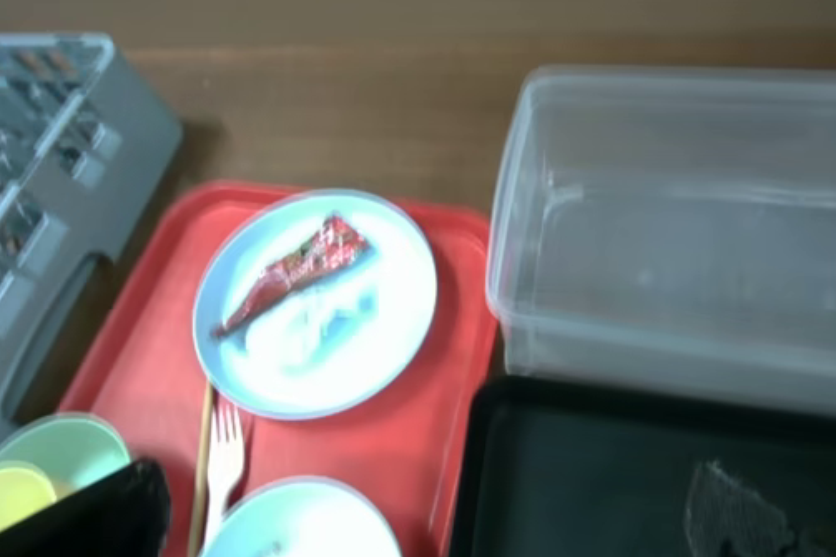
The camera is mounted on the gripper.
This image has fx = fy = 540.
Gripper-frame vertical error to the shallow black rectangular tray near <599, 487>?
Down: 17.5 cm.

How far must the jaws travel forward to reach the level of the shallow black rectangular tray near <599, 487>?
17.6 cm.

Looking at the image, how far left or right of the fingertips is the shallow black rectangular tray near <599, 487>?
Right: 10.4 cm.

